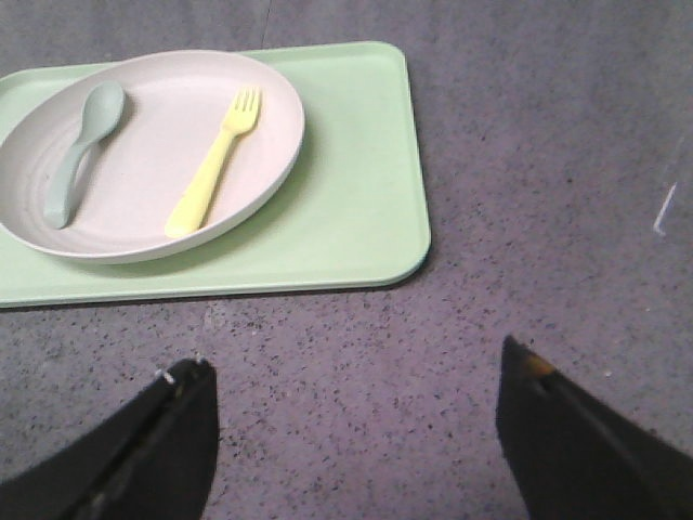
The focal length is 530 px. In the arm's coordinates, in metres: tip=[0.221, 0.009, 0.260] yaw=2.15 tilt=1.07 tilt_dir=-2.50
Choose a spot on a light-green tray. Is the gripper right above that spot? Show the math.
Light-green tray: pixel (358, 206)
Where the gripper would land: below the image
Offset right in the image ≈ -0.011 m
Offset up in the image ≈ 0.203 m
Image right, in the arm's axes = (cos(yaw), sin(yaw)) = (cos(2.15), sin(2.15)) = (-0.547, 0.837)
Image up, in the arm's axes = (-sin(yaw), cos(yaw)) = (-0.837, -0.547)
Move = offset right × image right + offset up × image up = -0.011 × (-0.547, 0.837) + 0.203 × (-0.837, -0.547) = (-0.164, -0.120) m
Target = tip + move = (0.221, 0.009) + (-0.164, -0.120) = (0.057, -0.111) m
Distance to move = √((-0.164)² + (-0.120)²) = 0.203 m
Lined up (within 0.02 m)? 0.203 ≥ 0.02, so no
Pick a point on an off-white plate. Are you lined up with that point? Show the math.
Off-white plate: pixel (152, 151)
Where the gripper would land: below the image
Offset right in the image ≈ -0.171 m
Offset up in the image ≈ 0.278 m
Image right, in the arm's axes = (cos(yaw), sin(yaw)) = (cos(2.15), sin(2.15)) = (-0.547, 0.837)
Image up, in the arm's axes = (-sin(yaw), cos(yaw)) = (-0.837, -0.547)
Move = offset right × image right + offset up × image up = -0.171 × (-0.547, 0.837) + 0.278 × (-0.837, -0.547) = (-0.139, -0.295) m
Target = tip + move = (0.221, 0.009) + (-0.139, -0.295) = (0.082, -0.286) m
Distance to move = √((-0.139)² + (-0.295)²) = 0.326 m
Lined up (within 0.02 m)? 0.326 ≥ 0.02, so no
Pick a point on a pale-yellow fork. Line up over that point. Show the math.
Pale-yellow fork: pixel (213, 163)
Where the gripper would land: below the image
Offset right in the image ≈ -0.116 m
Offset up in the image ≈ 0.253 m
Image right, in the arm's axes = (cos(yaw), sin(yaw)) = (cos(2.15), sin(2.15)) = (-0.547, 0.837)
Image up, in the arm's axes = (-sin(yaw), cos(yaw)) = (-0.837, -0.547)
Move = offset right × image right + offset up × image up = -0.116 × (-0.547, 0.837) + 0.253 × (-0.837, -0.547) = (-0.148, -0.235) m
Target = tip + move = (0.221, 0.009) + (-0.148, -0.235) = (0.073, -0.226) m
Distance to move = √((-0.148)² + (-0.235)²) = 0.278 m
Lined up already (within 0.02 m)? 0.278 ≥ 0.02, so no
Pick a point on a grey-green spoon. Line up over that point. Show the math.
Grey-green spoon: pixel (80, 151)
Where the gripper would land: below the image
Offset right in the image ≈ -0.217 m
Offset up in the image ≈ 0.266 m
Image right, in the arm's axes = (cos(yaw), sin(yaw)) = (cos(2.15), sin(2.15)) = (-0.547, 0.837)
Image up, in the arm's axes = (-sin(yaw), cos(yaw)) = (-0.837, -0.547)
Move = offset right × image right + offset up × image up = -0.217 × (-0.547, 0.837) + 0.266 × (-0.837, -0.547) = (-0.104, -0.327) m
Target = tip + move = (0.221, 0.009) + (-0.104, -0.327) = (0.117, -0.318) m
Distance to move = √((-0.104)² + (-0.327)²) = 0.343 m
Lined up already (within 0.02 m)? 0.343 ≥ 0.02, so no
